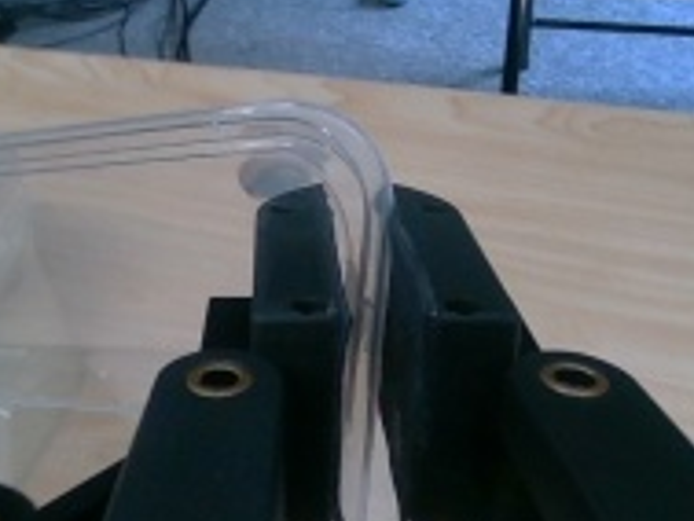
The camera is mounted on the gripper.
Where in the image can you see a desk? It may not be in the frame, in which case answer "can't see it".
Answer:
596,203
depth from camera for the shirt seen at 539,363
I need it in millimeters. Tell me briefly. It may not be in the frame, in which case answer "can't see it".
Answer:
can't see it
